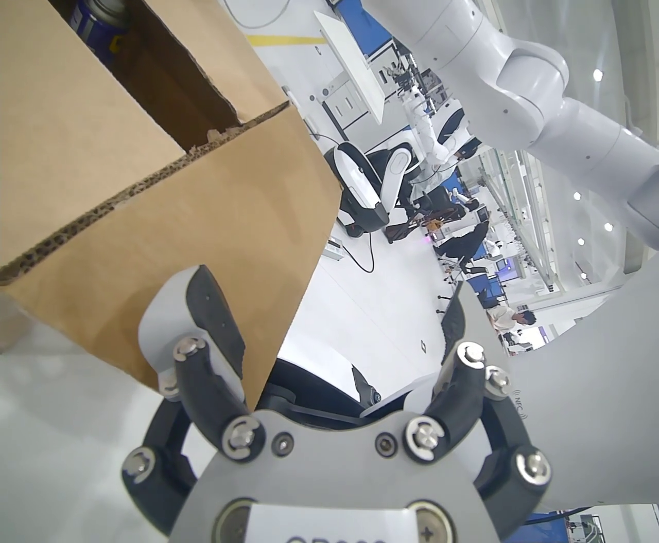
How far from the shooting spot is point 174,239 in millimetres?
118

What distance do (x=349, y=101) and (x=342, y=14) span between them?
3.645m

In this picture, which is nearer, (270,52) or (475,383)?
(475,383)

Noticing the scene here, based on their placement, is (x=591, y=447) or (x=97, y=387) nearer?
(x=97, y=387)

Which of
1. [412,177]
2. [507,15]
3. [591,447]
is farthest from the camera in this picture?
[507,15]

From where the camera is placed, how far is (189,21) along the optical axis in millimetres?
175

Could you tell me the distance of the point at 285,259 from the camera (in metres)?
0.186

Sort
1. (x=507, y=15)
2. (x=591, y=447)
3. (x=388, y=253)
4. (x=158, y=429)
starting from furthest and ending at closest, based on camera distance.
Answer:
(x=507, y=15) > (x=388, y=253) > (x=591, y=447) > (x=158, y=429)

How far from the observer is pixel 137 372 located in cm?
9.0

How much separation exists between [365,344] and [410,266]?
5.501 feet

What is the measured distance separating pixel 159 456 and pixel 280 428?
3.7 centimetres

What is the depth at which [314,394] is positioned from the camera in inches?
31.61

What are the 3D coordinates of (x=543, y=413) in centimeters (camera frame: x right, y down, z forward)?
(26.6, 18.2, 29.5)

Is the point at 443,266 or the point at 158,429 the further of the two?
the point at 443,266

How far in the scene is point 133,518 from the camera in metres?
0.180

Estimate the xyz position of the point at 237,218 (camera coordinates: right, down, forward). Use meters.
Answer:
(-0.062, -0.034, 0.155)

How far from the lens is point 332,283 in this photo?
66.74 inches

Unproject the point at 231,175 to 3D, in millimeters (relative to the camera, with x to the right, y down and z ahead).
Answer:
(-69, -64, 161)

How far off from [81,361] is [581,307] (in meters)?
7.589

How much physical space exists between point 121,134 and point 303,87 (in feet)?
9.241

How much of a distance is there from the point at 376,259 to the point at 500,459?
2382 millimetres

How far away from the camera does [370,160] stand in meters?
2.086

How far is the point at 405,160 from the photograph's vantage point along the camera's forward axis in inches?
66.26
